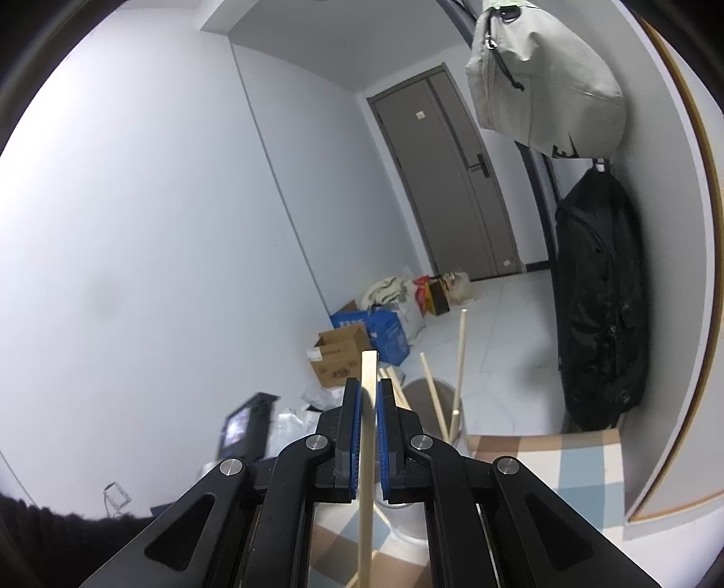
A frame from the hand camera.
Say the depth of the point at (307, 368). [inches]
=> Roughly 51.1 in.
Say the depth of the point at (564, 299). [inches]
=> That's 16.6 in.
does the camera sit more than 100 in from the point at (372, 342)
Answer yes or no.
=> no
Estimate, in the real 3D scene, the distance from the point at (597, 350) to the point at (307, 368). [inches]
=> ~46.8 in
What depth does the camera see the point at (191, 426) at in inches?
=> It's 31.4 in away.
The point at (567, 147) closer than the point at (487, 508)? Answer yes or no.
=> no
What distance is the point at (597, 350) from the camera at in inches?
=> The camera is 12.8 in from the point at (597, 350).
